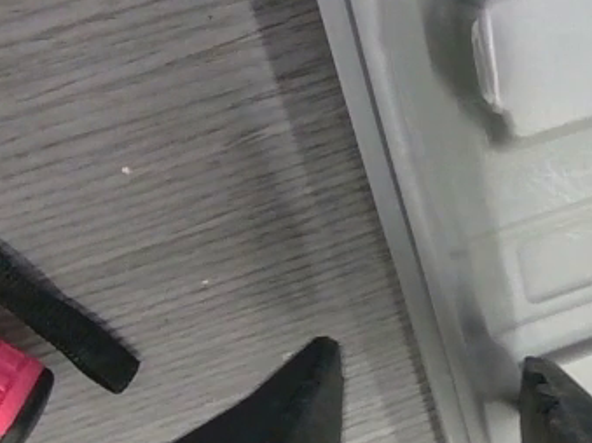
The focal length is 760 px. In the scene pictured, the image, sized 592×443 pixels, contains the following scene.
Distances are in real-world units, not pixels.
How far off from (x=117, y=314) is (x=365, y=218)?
5.1 centimetres

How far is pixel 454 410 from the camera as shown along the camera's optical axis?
0.523 feet

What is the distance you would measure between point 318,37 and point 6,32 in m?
0.050

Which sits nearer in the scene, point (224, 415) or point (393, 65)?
point (224, 415)

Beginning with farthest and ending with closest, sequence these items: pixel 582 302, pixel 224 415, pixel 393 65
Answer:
1. pixel 582 302
2. pixel 393 65
3. pixel 224 415

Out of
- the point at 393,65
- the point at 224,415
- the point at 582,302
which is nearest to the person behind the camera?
the point at 224,415

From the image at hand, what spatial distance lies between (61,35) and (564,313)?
10.8cm

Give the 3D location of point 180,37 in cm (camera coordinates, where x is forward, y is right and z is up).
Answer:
(13.6, -1.8, 3.1)

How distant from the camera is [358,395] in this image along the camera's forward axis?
16.5 cm

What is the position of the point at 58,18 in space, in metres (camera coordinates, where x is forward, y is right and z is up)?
(0.134, -0.037, 0.033)

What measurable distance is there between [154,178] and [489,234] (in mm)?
64

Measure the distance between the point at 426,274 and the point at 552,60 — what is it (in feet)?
0.159

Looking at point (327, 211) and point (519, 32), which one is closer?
point (519, 32)

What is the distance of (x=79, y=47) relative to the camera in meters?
0.136

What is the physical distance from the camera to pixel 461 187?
0.463 ft

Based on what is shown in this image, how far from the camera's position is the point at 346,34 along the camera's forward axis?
13.0 cm

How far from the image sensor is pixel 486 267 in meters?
0.148

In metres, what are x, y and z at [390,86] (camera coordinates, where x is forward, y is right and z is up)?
(0.131, 0.017, 0.023)

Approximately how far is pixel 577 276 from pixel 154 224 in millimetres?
84

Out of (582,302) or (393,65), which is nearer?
(393,65)

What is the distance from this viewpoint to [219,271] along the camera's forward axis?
15.2 centimetres

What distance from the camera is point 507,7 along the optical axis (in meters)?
0.116

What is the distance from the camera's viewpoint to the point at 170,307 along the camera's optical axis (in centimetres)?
15.4
